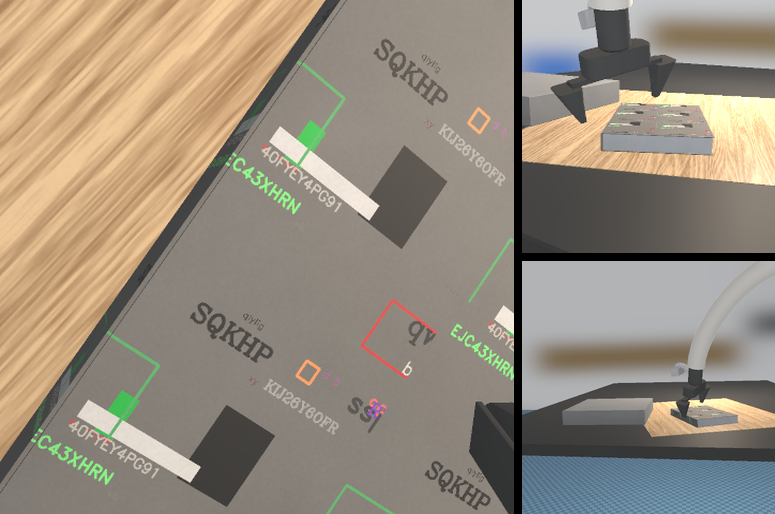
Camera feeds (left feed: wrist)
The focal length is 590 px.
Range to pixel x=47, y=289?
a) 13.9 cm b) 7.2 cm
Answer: a
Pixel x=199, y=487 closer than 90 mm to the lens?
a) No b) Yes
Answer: a
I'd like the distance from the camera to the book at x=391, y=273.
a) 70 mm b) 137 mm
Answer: b
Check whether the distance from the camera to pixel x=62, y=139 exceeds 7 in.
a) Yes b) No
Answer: b
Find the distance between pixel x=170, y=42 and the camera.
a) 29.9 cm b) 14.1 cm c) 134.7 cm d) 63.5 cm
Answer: b
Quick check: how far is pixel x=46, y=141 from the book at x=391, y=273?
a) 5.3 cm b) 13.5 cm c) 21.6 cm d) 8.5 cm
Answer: d
